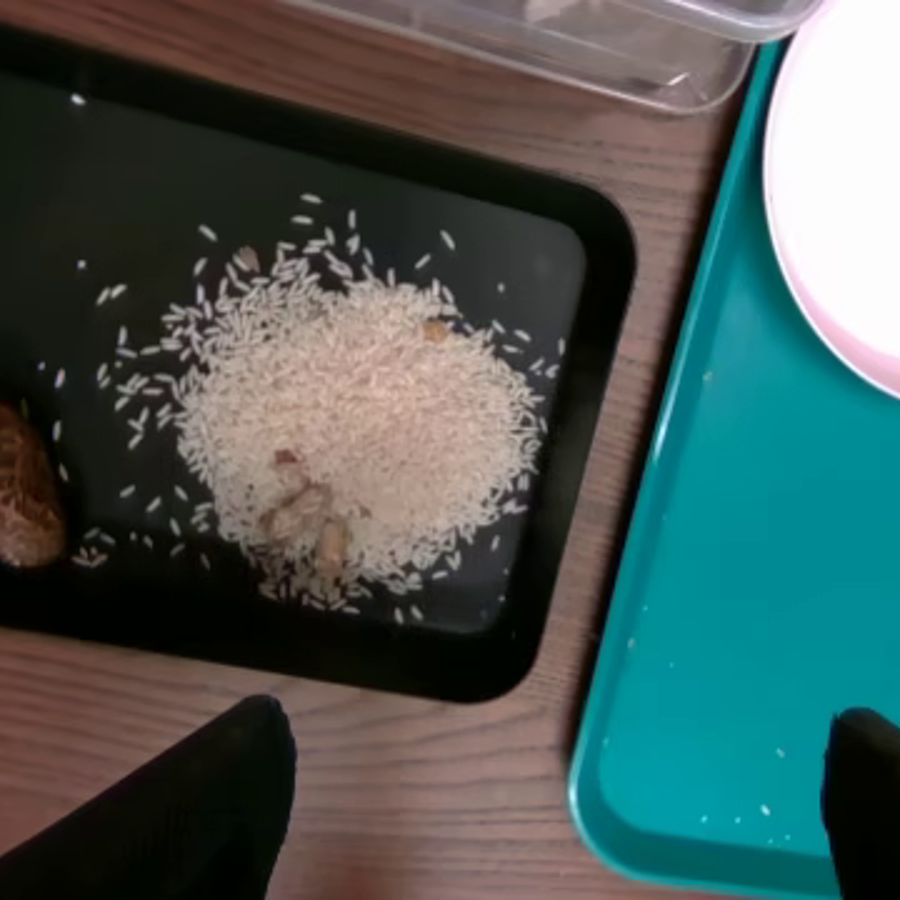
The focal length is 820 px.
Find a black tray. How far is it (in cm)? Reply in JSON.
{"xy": [13, 173], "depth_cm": 27.4}
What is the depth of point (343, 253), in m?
0.292
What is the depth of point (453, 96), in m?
0.290
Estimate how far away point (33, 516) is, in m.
0.271
